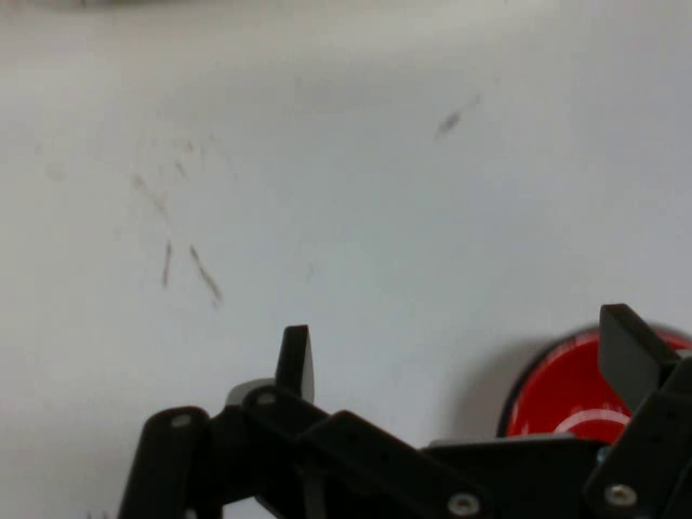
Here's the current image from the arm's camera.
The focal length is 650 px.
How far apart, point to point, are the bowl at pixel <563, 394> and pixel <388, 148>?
19.9 cm

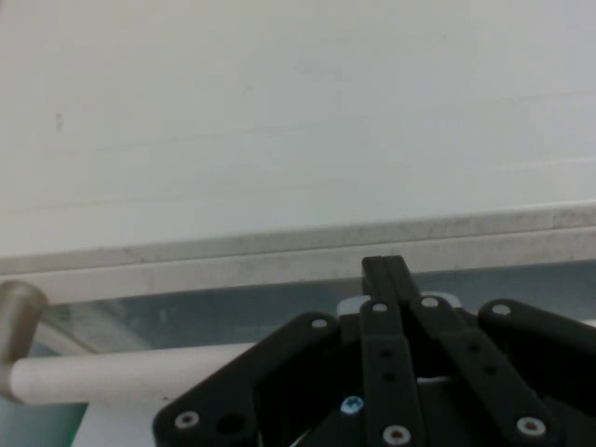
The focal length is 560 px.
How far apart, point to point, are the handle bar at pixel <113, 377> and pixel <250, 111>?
12.7 cm

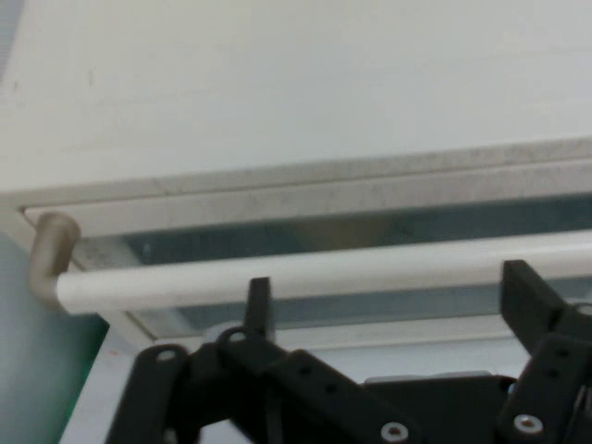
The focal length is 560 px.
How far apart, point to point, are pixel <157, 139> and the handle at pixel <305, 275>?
10.3 cm

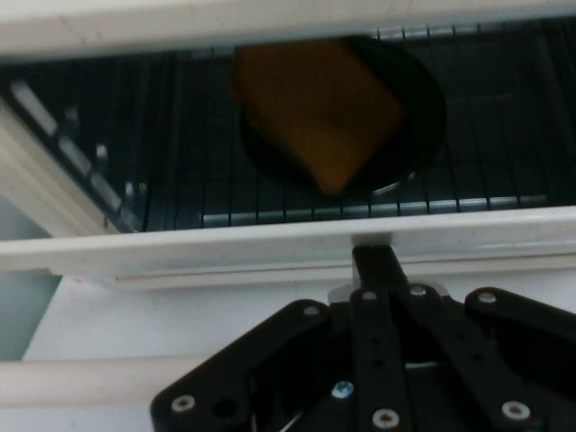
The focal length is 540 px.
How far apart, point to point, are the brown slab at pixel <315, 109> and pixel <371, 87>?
4.9 cm

